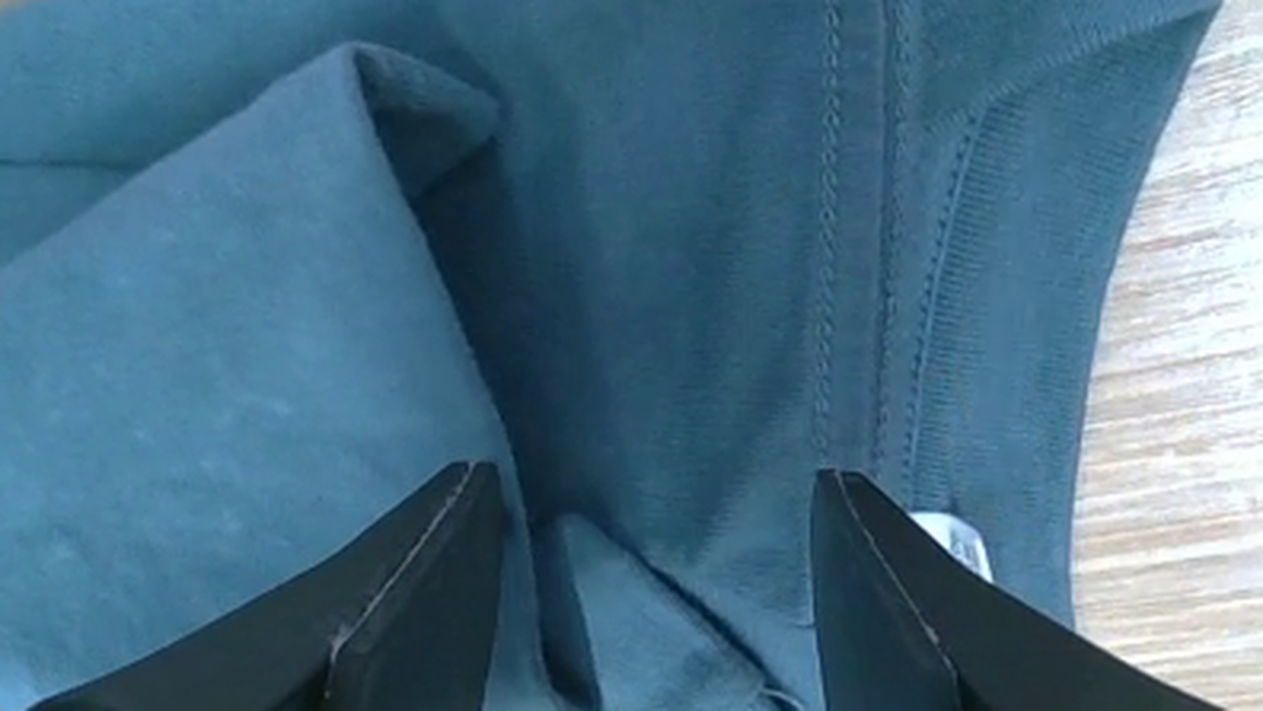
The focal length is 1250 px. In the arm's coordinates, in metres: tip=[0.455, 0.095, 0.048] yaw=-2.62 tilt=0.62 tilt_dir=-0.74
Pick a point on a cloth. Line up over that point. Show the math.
Cloth: at (661, 138)
Spot straight below the gripper: (686, 439)
Error right in the picture: about -0.004 m
Error up in the picture: about 0.041 m
Picture right, in the arm's axes = (cos(yaw), sin(yaw)) = (cos(-2.62), sin(-2.62)) = (-0.867, -0.498)
Picture up, in the arm's axes = (-sin(yaw), cos(yaw)) = (0.498, -0.867)
Move = error right * picture right + error up * picture up = -0.004 * (-0.867, -0.498) + 0.041 * (0.498, -0.867) = (0.024, -0.034) m
Goal = tip + move = (0.455, 0.095) + (0.024, -0.034) = (0.479, 0.061) m
Distance to move = sqrt(0.024^2 + (-0.034)^2) = 0.042 m
Lined up before the move (within 0.02 m)? 0.042 >= 0.02, so no
